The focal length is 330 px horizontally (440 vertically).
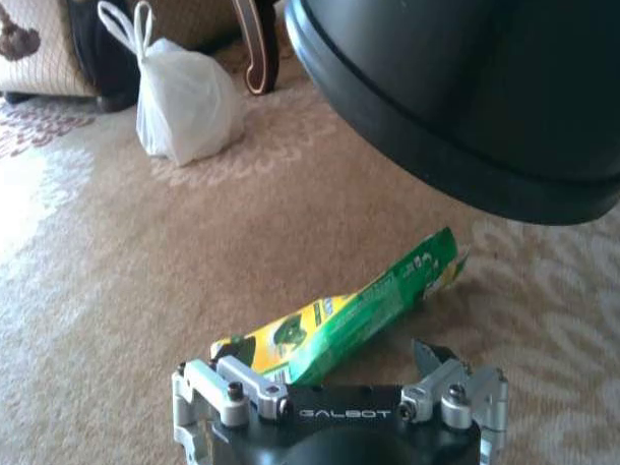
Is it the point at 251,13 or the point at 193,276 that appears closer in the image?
the point at 193,276

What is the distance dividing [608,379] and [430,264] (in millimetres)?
145

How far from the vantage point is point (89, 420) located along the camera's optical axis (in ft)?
1.033

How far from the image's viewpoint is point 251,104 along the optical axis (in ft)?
2.765

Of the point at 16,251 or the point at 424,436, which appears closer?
the point at 424,436

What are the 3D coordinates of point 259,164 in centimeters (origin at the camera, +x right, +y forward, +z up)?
(-9.2, 60.8, 9.3)

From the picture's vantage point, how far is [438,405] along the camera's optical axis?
0.126 meters

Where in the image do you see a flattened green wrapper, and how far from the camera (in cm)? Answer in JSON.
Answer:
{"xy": [343, 314], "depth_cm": 27.6}

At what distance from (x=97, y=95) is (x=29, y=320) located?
0.746 metres

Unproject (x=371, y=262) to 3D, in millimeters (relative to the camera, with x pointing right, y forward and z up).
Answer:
(71, 385, -26)

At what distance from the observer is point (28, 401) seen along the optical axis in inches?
13.57

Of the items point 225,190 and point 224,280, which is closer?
point 224,280

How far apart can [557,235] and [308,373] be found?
295 millimetres

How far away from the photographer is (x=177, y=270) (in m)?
0.444

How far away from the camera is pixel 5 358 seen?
0.395 m

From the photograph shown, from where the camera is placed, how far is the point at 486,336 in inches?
11.45

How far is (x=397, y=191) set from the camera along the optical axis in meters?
0.466

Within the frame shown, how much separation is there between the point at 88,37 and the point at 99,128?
19.0 centimetres
